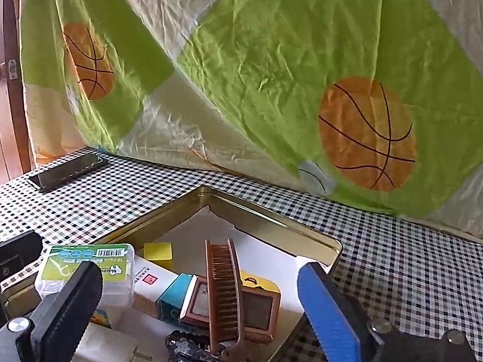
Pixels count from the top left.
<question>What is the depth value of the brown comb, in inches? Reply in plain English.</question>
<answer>That's 8.3 inches.</answer>
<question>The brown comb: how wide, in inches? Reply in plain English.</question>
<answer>0.9 inches, roughly.</answer>
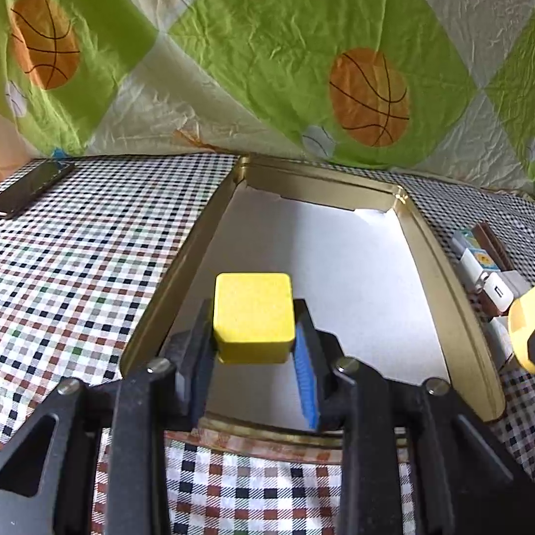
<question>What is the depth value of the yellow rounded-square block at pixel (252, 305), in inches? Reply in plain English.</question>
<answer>That's 4.1 inches.</answer>
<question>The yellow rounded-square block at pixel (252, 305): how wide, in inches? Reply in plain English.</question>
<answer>1.1 inches, roughly.</answer>
